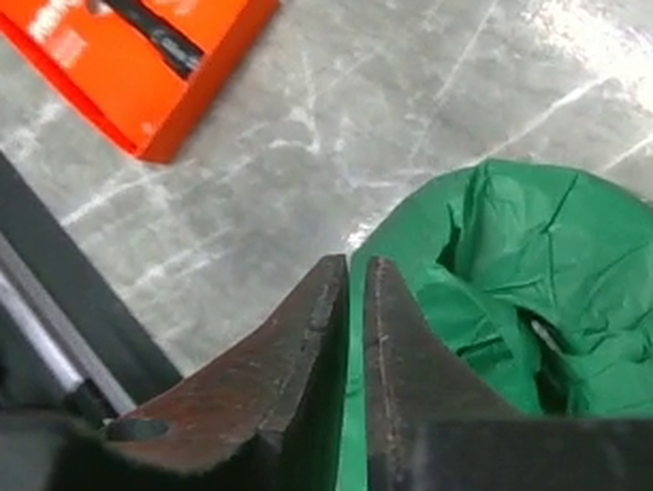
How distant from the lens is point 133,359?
0.406 metres

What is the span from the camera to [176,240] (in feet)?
1.296

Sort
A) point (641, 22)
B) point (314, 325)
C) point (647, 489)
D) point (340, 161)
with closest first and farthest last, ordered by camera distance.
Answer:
point (647, 489), point (314, 325), point (641, 22), point (340, 161)

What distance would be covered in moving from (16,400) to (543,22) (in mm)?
302

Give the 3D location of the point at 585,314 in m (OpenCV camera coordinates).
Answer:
(0.058, 0.015, 0.186)

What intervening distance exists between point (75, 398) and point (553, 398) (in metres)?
0.282

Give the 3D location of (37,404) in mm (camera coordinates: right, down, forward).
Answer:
(-137, 75, 415)

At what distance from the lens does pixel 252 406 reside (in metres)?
0.084

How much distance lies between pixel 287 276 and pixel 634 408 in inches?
8.04

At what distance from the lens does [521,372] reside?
0.187 metres

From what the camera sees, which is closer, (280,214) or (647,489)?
(647,489)

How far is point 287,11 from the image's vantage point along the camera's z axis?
0.374 meters

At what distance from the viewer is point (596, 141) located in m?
0.306

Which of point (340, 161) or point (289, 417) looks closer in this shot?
point (289, 417)

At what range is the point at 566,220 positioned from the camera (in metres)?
0.195

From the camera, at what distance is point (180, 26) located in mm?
385

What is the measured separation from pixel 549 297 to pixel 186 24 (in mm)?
253

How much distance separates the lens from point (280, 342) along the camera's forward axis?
10.4 centimetres

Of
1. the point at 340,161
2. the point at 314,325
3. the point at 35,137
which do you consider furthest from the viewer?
the point at 35,137

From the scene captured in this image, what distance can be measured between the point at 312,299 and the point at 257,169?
0.261m

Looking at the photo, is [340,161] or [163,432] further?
[340,161]

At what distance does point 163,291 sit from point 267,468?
1.126ft

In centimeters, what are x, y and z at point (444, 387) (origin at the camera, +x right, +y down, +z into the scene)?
(1.3, 1.5, 8.9)
